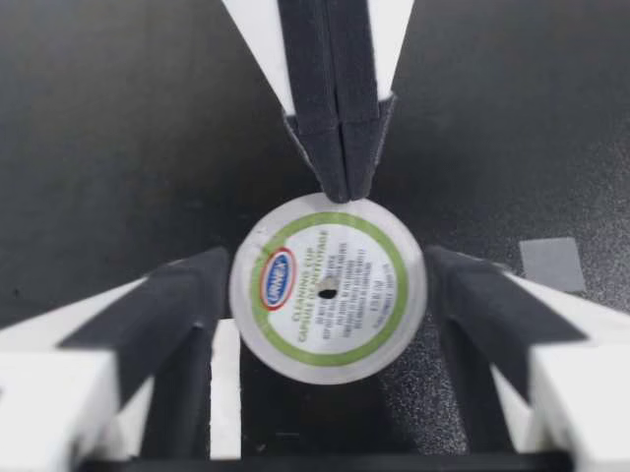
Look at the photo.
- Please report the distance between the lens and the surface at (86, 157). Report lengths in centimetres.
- about 21.2 centimetres
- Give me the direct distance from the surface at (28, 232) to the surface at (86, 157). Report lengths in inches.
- about 1.2 inches
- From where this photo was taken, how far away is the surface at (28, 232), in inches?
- about 8.0 inches
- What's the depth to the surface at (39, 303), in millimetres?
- about 196 millimetres
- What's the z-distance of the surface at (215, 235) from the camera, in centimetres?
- about 20.3 centimetres
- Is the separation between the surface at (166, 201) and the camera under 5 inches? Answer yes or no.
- no
